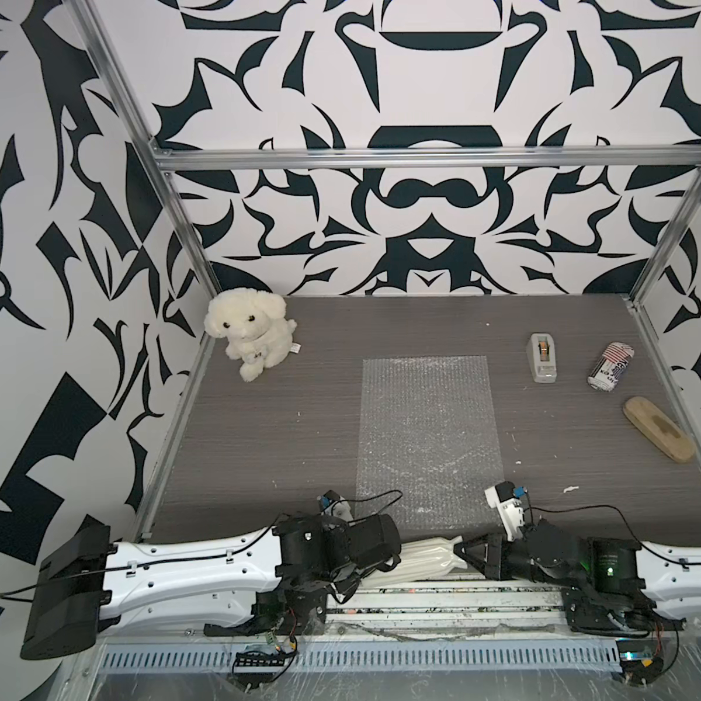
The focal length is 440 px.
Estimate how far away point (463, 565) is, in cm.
73.9
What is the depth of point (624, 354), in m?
1.067
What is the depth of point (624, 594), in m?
0.595
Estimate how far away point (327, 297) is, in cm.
124.3
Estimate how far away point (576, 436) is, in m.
0.972
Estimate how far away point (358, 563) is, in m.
0.596
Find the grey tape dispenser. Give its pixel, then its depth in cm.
(542, 349), 105.5 cm
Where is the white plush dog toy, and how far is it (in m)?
(261, 335), 0.989 m
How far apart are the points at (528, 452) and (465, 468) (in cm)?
14.9
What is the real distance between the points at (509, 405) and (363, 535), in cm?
52.4
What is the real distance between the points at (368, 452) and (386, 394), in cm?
14.9
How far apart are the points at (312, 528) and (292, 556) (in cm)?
4.1
